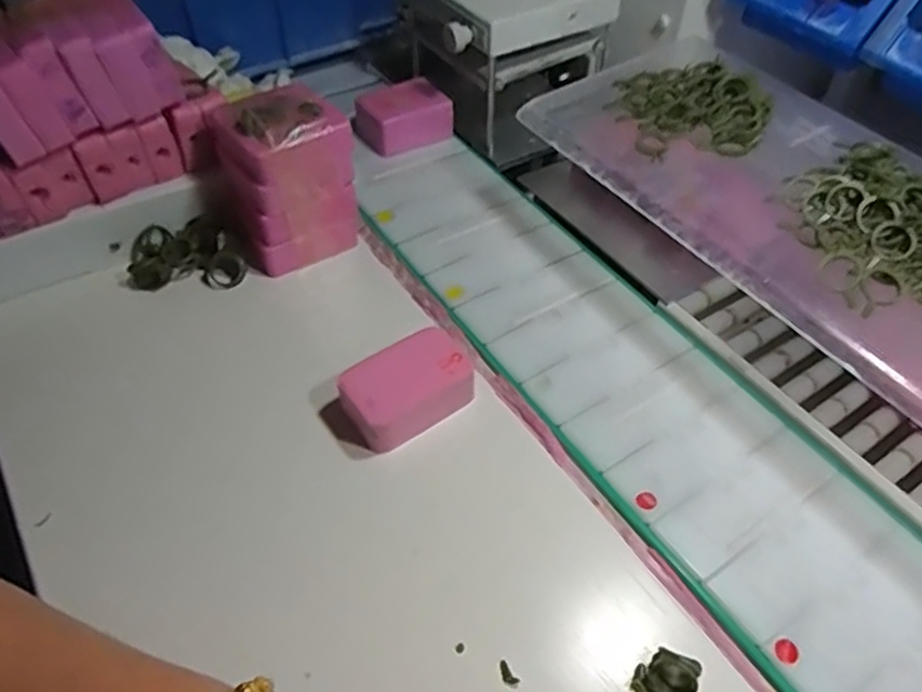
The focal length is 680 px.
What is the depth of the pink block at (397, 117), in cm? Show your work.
Endpoints: (354, 131), (452, 103)
Physical size ≈ 8.6 cm
Apparent size = sqrt((452 - 354)^2 + (131 - 103)^2) = 102 px
Distance = focal length * physical size / apparent size = 680 * 8.6 / 102 = 57.3 cm
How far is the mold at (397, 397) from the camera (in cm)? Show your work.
Endpoints: (350, 420), (464, 351)
Physical size ≈ 7.8 cm
Apparent size = sqrt((464 - 350)^2 + (420 - 351)^2) = 133 px
Distance = focal length * physical size / apparent size = 680 * 7.8 / 133 = 39.9 cm
